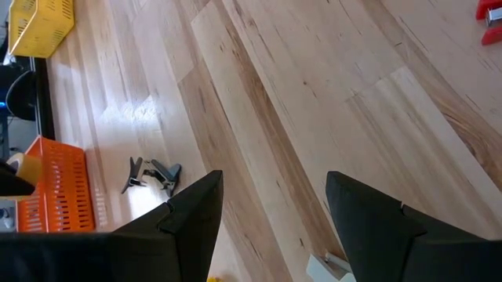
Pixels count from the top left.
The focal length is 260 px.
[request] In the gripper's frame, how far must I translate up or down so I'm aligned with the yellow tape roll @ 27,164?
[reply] down 8.1 cm
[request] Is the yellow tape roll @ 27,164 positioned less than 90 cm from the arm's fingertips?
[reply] yes
